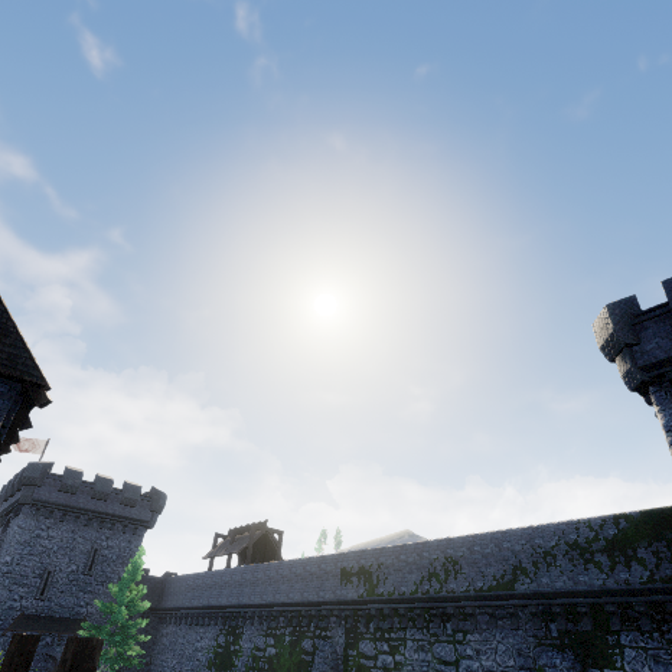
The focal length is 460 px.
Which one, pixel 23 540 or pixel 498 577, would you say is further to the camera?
pixel 23 540

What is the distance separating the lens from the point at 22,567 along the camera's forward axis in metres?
34.7

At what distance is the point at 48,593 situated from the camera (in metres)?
35.1

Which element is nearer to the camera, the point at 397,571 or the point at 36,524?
the point at 397,571

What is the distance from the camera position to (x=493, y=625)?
1925cm

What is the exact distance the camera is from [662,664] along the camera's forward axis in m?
14.9

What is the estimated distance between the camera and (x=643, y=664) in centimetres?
1522

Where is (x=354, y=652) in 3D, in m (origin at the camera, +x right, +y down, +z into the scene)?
(0.99, 16.99, 24.17)

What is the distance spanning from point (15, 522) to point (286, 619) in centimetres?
2395

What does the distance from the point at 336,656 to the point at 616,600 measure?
50.9 feet

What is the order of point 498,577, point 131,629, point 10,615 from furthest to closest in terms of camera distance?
point 10,615
point 131,629
point 498,577

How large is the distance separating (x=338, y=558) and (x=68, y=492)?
24797 millimetres

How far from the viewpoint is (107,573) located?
3820 cm

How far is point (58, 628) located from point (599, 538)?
38.0 m

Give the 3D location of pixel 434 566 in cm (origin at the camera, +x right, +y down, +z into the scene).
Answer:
(485, 1131, 2219)

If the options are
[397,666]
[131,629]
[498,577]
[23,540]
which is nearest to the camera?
[498,577]

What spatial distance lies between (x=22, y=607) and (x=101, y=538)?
676 cm

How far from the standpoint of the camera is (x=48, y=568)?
35.6 m

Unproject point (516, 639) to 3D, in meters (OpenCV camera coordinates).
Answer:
(7.44, 12.50, 18.48)

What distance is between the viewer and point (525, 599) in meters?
18.5

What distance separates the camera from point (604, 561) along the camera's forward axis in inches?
666

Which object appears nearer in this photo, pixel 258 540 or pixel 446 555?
pixel 446 555

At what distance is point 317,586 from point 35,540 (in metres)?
24.0
